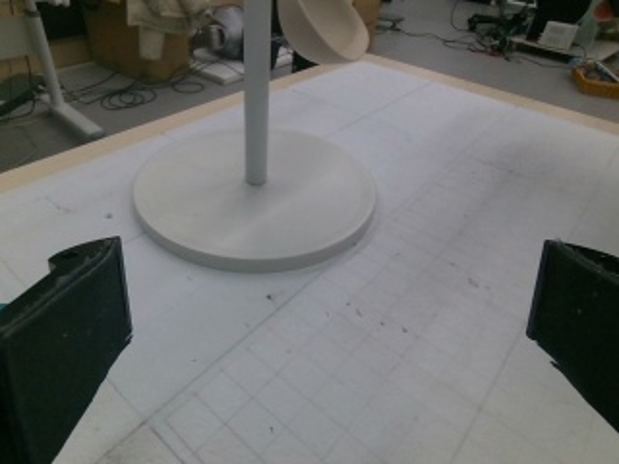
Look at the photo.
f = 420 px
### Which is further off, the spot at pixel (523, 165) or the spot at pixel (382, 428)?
spot at pixel (523, 165)

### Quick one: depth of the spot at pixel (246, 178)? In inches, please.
14.3

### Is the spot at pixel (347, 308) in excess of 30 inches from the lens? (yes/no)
No.

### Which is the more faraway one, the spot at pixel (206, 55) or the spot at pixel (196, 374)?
spot at pixel (206, 55)

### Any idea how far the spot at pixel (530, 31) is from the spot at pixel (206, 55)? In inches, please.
94.8

